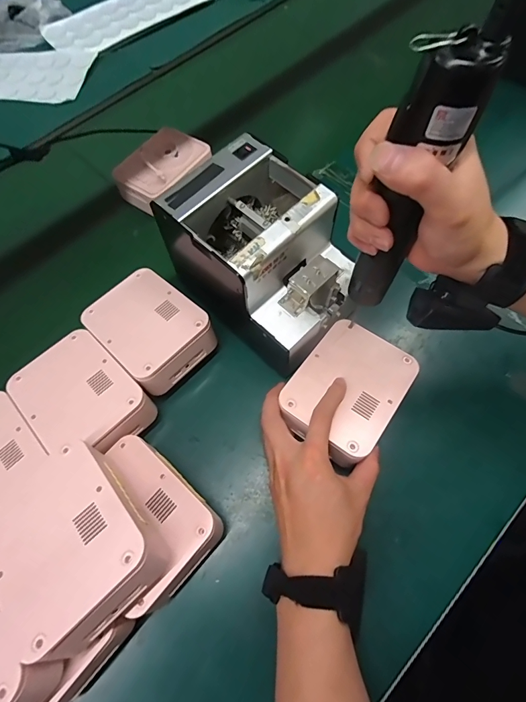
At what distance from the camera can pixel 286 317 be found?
37.7cm

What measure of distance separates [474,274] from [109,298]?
1.179 ft

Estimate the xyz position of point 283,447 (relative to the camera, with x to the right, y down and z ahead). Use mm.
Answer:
(18, 86, 338)

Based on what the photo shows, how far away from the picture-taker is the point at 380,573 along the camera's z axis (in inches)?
13.82

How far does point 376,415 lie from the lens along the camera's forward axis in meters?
0.357

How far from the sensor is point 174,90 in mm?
724

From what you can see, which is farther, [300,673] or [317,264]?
[317,264]

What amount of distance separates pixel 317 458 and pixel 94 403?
0.217 m

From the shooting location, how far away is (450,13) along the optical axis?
1.871 ft

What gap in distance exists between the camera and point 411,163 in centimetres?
20.5

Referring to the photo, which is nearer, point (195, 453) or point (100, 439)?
point (100, 439)

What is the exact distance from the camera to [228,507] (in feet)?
1.253

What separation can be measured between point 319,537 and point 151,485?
0.153 m

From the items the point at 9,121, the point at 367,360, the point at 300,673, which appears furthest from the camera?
the point at 9,121

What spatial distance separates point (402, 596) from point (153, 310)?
36.7 centimetres

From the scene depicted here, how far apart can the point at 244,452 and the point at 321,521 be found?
0.126 meters

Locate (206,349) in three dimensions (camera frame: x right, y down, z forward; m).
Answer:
(-0.063, -0.001, 0.421)

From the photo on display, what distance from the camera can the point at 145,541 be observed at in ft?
0.877

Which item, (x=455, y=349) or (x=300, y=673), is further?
(x=455, y=349)

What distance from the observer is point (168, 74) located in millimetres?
707

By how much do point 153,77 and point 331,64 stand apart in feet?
1.062

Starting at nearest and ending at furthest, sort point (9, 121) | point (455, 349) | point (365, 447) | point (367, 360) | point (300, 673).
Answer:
point (300, 673) < point (365, 447) < point (367, 360) < point (455, 349) < point (9, 121)

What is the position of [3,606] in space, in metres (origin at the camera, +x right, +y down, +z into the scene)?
(-0.175, 0.172, 0.257)
